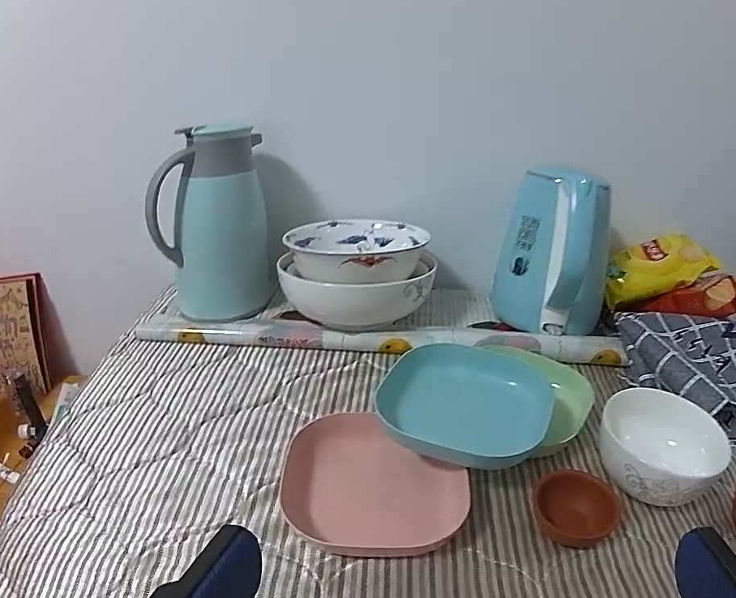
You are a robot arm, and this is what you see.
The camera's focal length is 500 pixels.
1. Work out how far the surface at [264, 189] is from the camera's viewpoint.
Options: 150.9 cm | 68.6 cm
68.6 cm
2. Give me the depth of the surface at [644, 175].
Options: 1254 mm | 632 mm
632 mm
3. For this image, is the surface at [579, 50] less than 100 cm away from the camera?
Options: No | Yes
Yes
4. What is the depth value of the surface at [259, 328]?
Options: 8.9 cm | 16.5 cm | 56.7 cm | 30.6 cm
56.7 cm
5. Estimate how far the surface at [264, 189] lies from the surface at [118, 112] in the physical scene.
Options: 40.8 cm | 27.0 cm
27.0 cm
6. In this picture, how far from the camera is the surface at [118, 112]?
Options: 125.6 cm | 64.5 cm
64.5 cm
